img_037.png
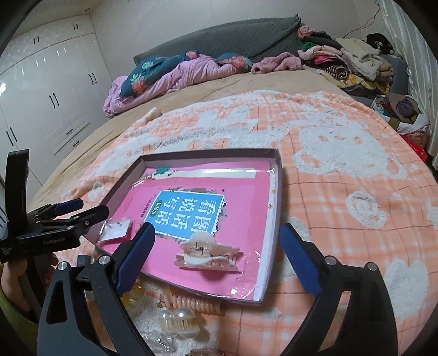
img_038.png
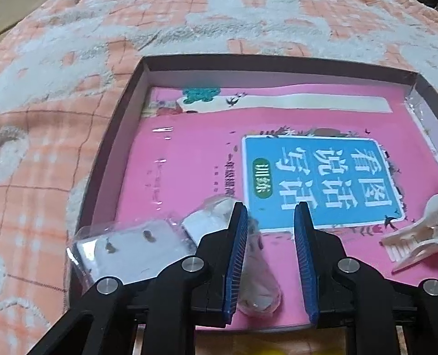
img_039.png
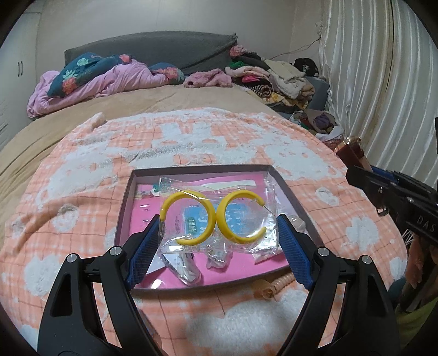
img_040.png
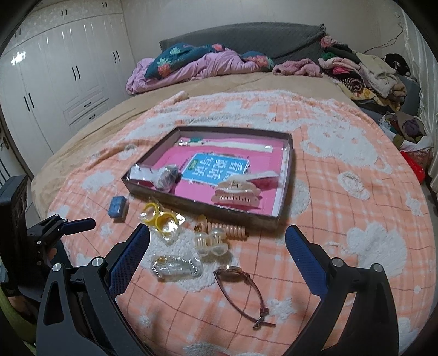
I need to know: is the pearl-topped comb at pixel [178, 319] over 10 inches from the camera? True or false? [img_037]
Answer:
False
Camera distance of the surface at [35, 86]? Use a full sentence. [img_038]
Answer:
Measured from the camera, the surface at [35, 86] is 11.4 inches away.
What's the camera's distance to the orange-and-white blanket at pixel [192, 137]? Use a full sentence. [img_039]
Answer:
From the lens, the orange-and-white blanket at pixel [192, 137] is about 20.4 inches away.
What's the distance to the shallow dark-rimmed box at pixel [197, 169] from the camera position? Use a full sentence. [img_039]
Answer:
The shallow dark-rimmed box at pixel [197, 169] has a depth from the camera of 13.5 inches.
